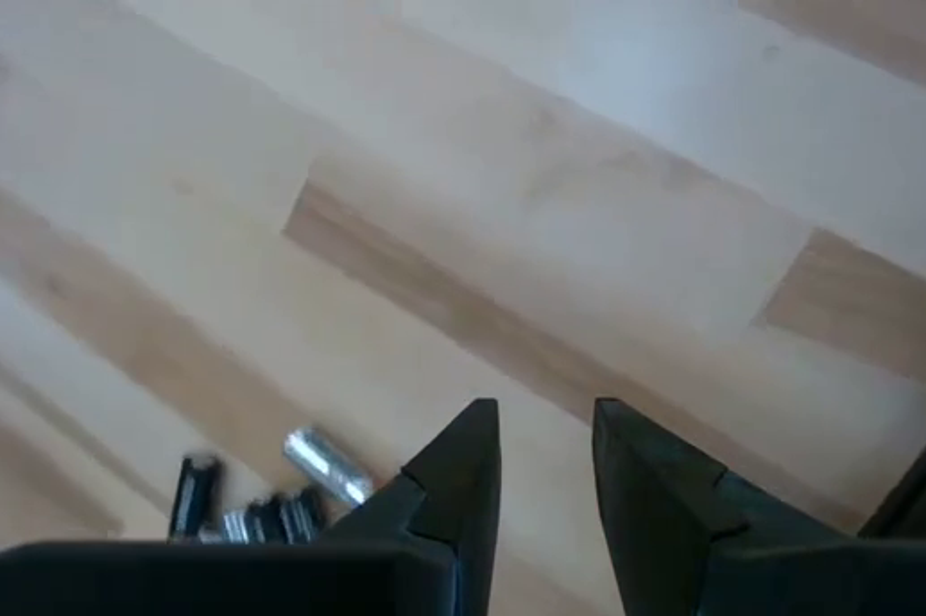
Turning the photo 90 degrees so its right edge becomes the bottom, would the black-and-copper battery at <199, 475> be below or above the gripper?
Above

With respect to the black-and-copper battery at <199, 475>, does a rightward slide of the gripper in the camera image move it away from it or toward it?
Away from it

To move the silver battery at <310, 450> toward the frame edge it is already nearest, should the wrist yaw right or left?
Right

